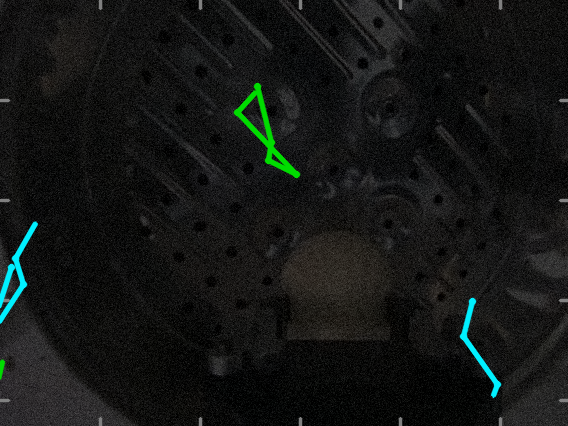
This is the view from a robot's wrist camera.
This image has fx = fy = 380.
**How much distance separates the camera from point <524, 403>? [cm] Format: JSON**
{"value_cm": 42.4}

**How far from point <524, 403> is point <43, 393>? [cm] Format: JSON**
{"value_cm": 52.9}

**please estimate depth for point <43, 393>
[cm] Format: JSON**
{"value_cm": 39.7}

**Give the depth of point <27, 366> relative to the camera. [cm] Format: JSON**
{"value_cm": 39.1}

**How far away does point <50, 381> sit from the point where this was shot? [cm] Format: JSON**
{"value_cm": 39.5}

